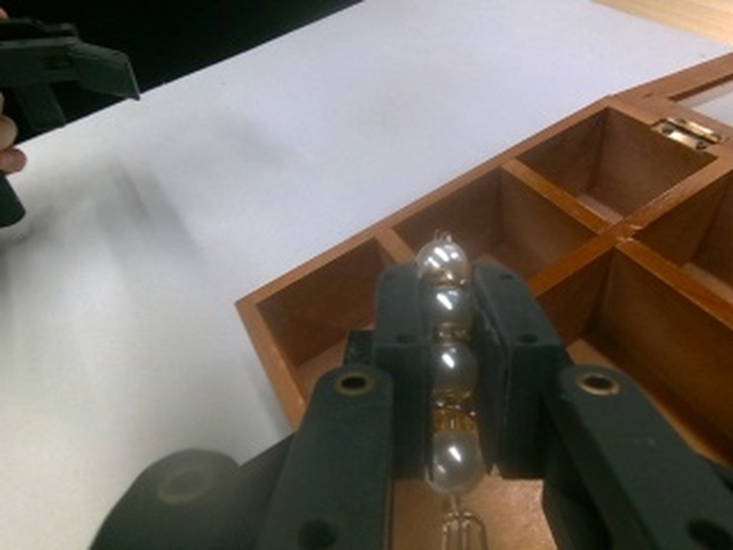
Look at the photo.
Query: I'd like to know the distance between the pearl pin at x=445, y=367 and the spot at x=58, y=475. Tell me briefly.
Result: Roughly 21.3 centimeters.
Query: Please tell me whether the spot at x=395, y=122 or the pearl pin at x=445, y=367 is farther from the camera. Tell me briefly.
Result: The spot at x=395, y=122 is farther.
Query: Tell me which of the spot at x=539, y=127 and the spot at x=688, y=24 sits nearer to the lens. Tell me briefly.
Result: It looks like the spot at x=539, y=127 is nearer.
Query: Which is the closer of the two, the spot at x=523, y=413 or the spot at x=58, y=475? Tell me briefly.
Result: The spot at x=523, y=413, I think.
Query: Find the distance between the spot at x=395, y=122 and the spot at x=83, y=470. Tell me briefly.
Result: Roughly 26.7 centimeters.
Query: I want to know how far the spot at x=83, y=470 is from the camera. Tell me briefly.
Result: That's 22.2 centimeters.
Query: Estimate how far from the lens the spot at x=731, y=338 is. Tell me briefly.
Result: About 14.0 centimeters from the camera.
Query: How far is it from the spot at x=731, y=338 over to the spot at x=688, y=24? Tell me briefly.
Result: Best guess: 35.4 centimeters.
